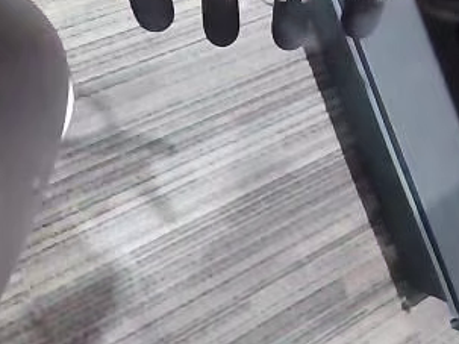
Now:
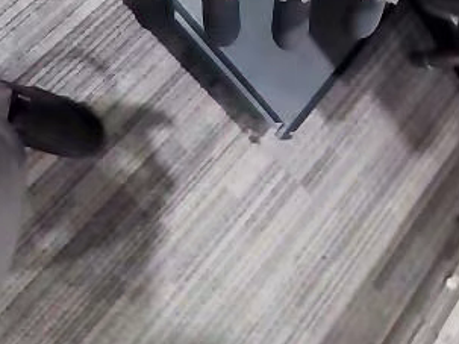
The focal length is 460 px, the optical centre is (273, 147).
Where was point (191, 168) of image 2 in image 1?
[346, 314]
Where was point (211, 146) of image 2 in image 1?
[368, 299]
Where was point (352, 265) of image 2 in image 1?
out of view
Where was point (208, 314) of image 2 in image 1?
out of view
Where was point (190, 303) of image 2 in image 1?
out of view
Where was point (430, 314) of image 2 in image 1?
out of view
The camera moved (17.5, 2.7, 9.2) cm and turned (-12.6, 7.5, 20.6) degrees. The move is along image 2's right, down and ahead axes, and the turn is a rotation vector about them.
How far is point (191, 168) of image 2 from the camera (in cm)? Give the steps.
Same point in image 1: (346, 314)
Lens distortion: small
With the camera's turn undone = (346, 314) rotated by (12.6, -7.5, -20.6) degrees = (317, 183)
Disparity in x = 317 - 191 = 126 px
Pixels from centre = 317 - 273 = 44 px
Depth = (focal length × move right - pixels from centre × move ahead) / disparity = (460 × 17.5 - 44 × 9.2) / 126 = (8050 - 404.8) / 126 = 7645.2 / 126 = 60.7 cm
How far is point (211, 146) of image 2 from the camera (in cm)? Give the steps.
Same point in image 1: (368, 299)
Lens distortion: small
With the camera's turn undone = (368, 299) rotated by (12.6, -7.5, -20.6) degrees = (332, 163)
Disparity in x = 332 - 211 = 121 px
Pixels from centre = 332 - 273 = 59 px
Depth = (focal length × move right - pixels from centre × move ahead) / disparity = (460 × 17.5 - 59 × 9.2) / 121 = (8050 - 542.8) / 121 = 7507.2 / 121 = 62.0 cm
